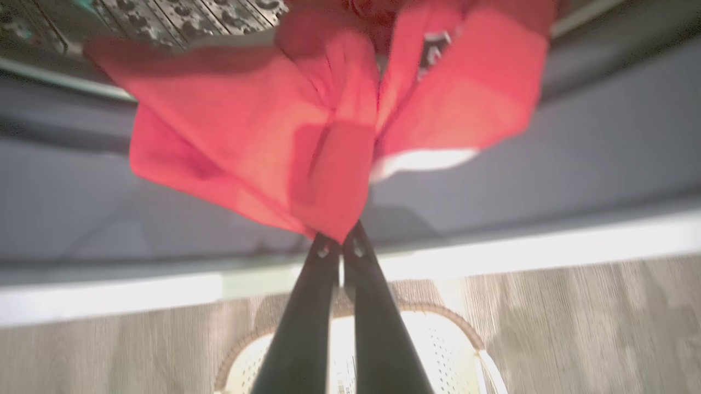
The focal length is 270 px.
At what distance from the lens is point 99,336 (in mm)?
409

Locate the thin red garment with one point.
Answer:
(262, 136)

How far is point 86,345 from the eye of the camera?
0.402m
